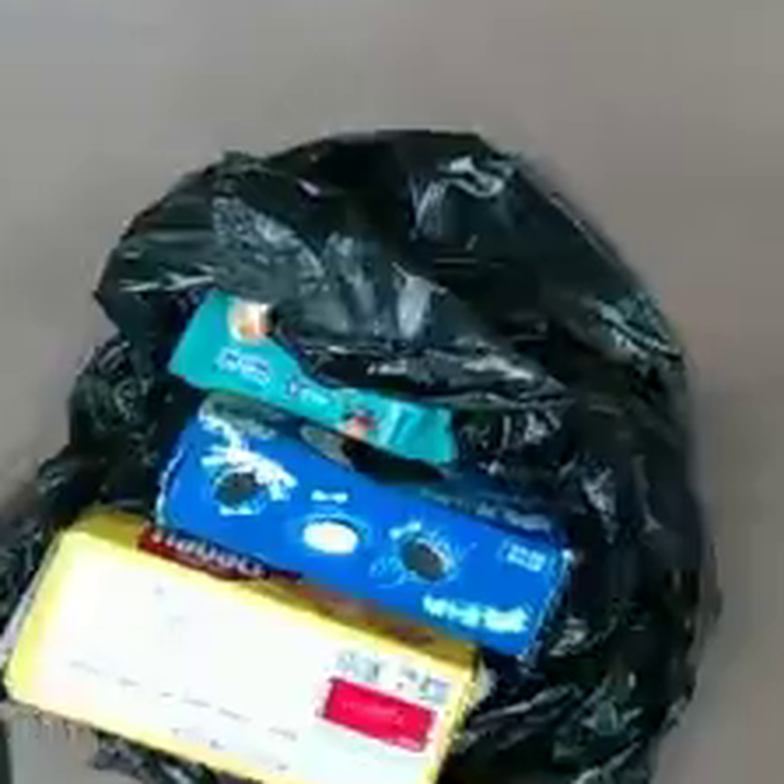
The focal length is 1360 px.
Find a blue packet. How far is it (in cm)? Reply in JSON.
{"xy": [365, 533], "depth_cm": 59.1}
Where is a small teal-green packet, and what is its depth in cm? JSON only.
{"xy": [295, 383], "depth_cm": 56.1}
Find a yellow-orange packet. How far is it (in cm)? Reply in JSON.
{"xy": [246, 670], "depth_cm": 62.9}
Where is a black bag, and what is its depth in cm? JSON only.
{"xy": [600, 586], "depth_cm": 63.7}
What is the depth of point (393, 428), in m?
0.576
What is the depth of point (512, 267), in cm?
57.5
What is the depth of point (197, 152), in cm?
61.4
